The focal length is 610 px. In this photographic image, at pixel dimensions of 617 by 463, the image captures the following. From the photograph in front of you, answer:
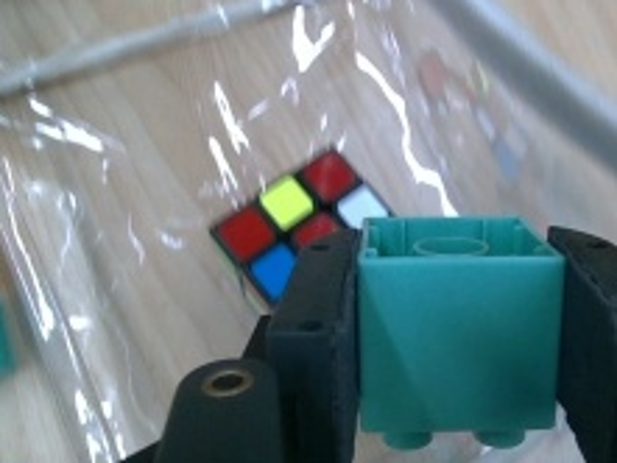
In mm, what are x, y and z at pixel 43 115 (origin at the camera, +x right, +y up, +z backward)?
(-114, 50, -285)

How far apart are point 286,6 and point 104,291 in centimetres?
15.9

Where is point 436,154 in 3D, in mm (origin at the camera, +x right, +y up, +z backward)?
(63, 37, -290)

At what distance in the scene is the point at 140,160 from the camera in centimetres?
28.1

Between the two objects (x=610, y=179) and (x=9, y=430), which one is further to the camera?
(x=610, y=179)

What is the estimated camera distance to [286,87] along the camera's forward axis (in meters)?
0.29

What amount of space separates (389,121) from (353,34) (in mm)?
49

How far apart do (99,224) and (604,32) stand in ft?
0.91

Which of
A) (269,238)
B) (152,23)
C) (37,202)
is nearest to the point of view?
(269,238)

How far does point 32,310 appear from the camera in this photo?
0.26m

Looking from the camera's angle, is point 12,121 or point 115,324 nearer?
point 115,324

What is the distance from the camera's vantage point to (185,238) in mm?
273

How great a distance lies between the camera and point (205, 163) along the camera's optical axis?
283 millimetres

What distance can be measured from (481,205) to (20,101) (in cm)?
21.1

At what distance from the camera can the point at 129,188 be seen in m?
0.28

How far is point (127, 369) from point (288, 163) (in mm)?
111

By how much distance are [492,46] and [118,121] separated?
0.18 meters

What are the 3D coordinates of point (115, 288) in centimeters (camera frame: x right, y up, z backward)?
(-7.8, -2.4, -26.6)

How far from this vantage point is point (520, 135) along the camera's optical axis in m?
0.30

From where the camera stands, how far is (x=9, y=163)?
0.913 feet

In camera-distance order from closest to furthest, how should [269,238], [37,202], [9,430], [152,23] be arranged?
[269,238] → [9,430] → [37,202] → [152,23]

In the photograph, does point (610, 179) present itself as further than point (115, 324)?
Yes

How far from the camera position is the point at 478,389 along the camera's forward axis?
0.277 ft
